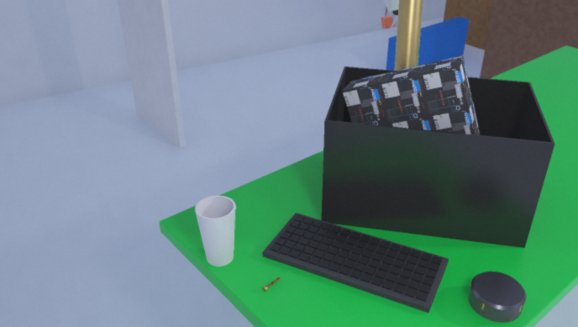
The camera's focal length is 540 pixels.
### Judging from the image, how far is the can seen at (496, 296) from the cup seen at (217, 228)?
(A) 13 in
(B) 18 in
B

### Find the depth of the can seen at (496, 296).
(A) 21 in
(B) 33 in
B

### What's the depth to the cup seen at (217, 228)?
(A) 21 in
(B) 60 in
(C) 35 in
C

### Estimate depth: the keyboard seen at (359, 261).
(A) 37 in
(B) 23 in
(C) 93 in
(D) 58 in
A

